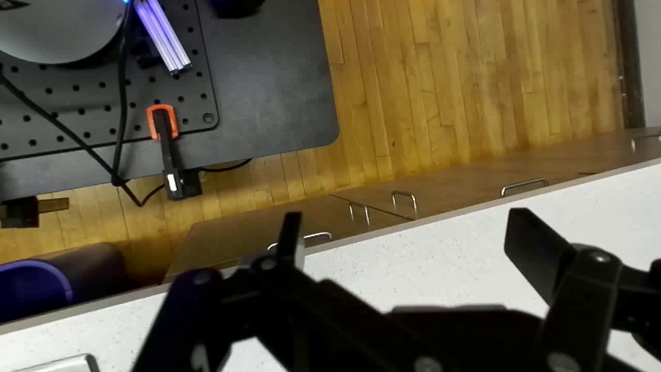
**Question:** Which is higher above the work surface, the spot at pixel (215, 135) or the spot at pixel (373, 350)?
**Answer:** The spot at pixel (373, 350)

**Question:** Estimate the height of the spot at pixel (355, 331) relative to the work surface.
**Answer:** 39.6 cm

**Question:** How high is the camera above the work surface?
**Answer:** 47.2 cm

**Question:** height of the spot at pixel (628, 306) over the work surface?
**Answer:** 38.7 cm

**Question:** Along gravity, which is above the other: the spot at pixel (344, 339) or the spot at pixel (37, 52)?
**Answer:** The spot at pixel (344, 339)

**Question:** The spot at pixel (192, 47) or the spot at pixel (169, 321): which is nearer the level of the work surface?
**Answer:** The spot at pixel (192, 47)

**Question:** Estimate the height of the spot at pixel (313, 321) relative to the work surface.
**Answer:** 38.5 cm

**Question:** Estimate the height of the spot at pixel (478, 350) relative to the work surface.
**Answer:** 40.2 cm

